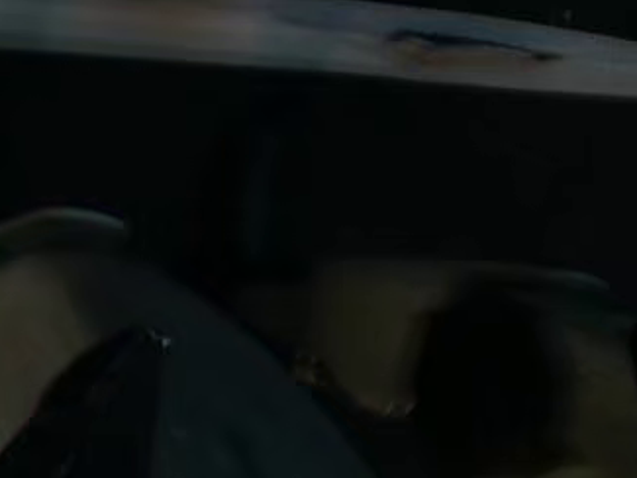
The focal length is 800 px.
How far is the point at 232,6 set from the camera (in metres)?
0.571

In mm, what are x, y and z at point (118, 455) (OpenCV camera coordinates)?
(-23, 24, 91)

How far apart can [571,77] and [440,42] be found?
0.526ft

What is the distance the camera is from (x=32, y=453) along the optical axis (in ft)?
0.261

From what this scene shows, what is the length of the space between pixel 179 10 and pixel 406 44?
7.48 inches

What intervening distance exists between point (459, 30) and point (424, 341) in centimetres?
37.0

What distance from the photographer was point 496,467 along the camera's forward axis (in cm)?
33.7

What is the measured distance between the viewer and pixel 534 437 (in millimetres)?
323

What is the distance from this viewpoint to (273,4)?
0.585 m

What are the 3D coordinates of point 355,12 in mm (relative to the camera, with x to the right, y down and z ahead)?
(29, -175, 616)

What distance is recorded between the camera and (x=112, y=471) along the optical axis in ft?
0.289

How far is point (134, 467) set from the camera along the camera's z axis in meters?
0.095

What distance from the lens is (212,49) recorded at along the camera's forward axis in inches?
22.41

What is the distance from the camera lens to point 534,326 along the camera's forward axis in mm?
338

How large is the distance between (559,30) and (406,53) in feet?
0.577

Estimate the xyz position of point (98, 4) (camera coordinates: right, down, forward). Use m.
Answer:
(-0.146, -0.156, 0.531)
